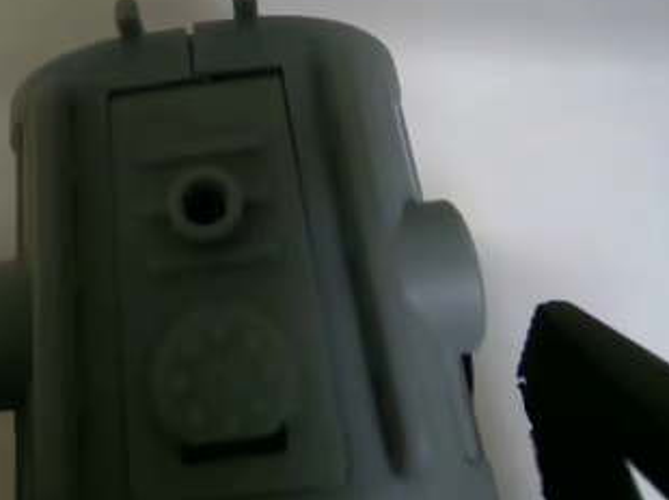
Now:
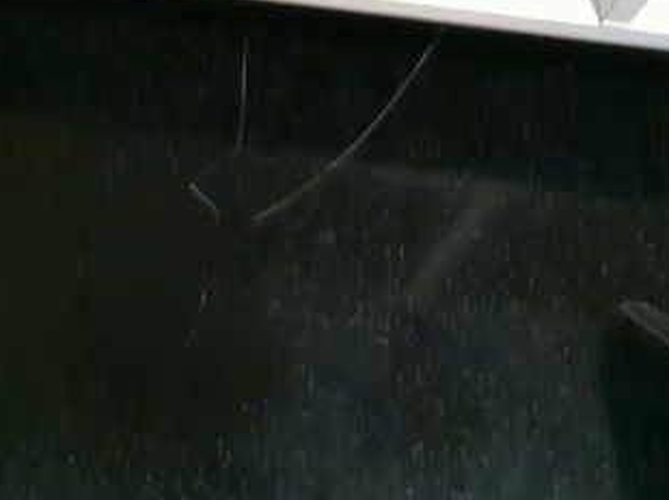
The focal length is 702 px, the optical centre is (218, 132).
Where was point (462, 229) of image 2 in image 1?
out of view
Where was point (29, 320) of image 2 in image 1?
out of view
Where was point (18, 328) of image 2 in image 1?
out of view
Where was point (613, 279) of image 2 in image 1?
out of view
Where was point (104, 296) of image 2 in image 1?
out of view
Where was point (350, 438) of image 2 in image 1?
out of view
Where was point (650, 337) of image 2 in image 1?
on the gripper
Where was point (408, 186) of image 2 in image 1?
out of view
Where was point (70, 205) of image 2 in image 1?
out of view
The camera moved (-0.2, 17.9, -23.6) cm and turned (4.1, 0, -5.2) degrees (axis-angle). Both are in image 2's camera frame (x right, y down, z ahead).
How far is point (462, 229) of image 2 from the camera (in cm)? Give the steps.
Match in image 1: out of view, so can't triangulate
Depth ≈ 35.4 cm
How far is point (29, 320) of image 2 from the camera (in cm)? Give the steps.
Match in image 1: out of view, so can't triangulate
Depth ≈ 33.7 cm
